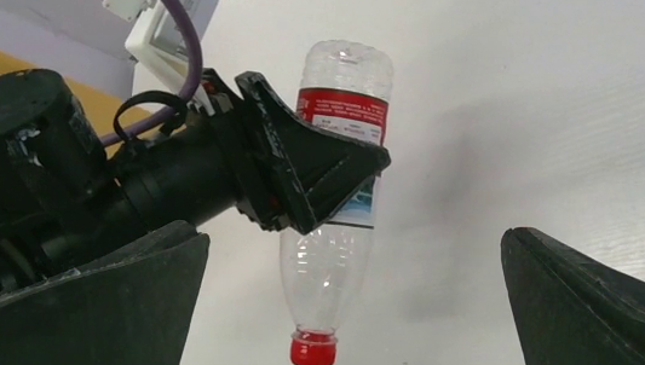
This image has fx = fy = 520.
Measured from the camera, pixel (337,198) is 328 mm away.
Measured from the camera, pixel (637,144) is 346 mm away.
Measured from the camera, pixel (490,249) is 408 mm away.
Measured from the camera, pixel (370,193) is 358 mm away.
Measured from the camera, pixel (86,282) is 97 mm away.
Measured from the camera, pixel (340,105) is 342 mm away.
